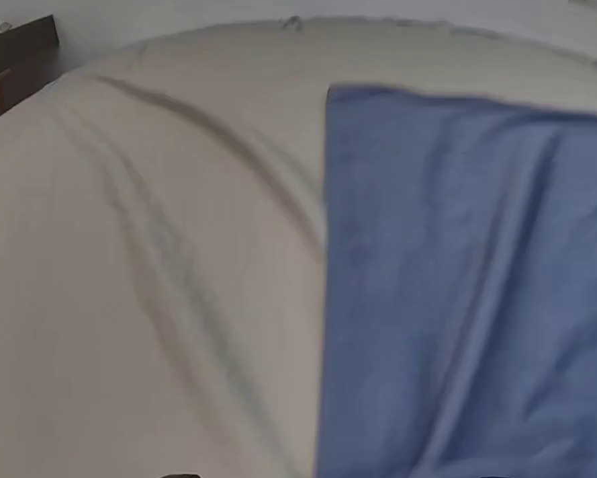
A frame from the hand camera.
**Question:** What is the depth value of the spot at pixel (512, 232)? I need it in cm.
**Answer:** About 22.5 cm.

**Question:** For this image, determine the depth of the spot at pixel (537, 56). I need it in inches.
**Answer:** About 32.6 in.

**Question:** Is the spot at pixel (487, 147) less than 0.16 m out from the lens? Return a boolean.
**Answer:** False

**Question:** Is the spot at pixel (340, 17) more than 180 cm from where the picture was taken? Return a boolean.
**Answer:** False

